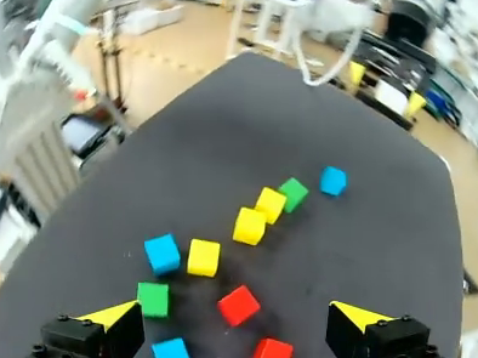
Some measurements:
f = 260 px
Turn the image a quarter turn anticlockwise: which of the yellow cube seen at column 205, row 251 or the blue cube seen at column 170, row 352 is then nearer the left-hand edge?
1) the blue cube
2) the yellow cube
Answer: 2) the yellow cube
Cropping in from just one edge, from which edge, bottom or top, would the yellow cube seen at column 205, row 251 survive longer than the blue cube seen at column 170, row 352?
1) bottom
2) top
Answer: 1) bottom
